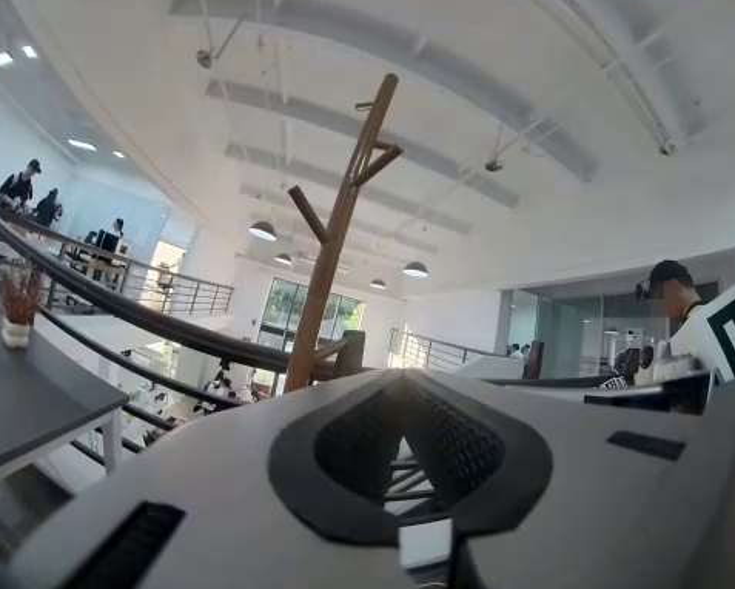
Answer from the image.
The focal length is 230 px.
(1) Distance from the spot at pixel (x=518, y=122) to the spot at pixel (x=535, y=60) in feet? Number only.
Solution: 2.4
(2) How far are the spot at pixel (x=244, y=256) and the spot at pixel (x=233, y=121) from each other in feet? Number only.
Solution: 13.3
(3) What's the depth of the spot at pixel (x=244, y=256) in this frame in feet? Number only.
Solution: 21.0
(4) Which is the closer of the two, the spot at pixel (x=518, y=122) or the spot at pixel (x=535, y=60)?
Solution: spot at pixel (x=535, y=60)
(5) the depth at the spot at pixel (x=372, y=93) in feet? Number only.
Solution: 7.4
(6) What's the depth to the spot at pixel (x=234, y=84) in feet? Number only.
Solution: 7.8
